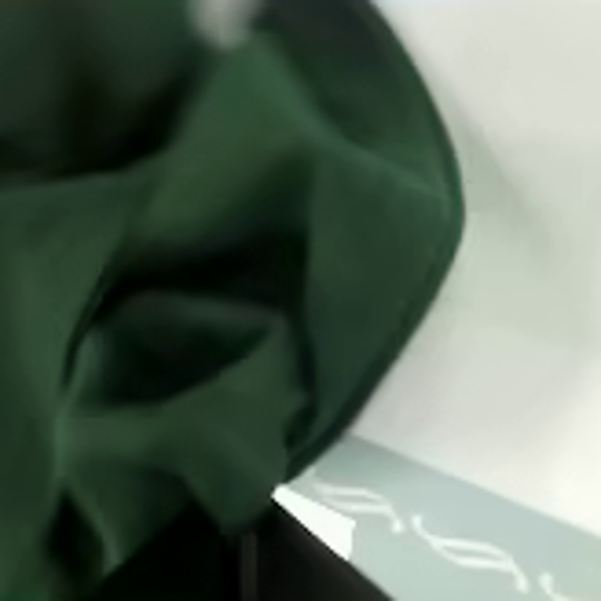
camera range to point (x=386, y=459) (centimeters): 22.9
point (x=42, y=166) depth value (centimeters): 22.2
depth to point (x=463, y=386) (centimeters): 21.1
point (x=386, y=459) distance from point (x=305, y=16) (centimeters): 11.6
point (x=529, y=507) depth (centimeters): 20.9
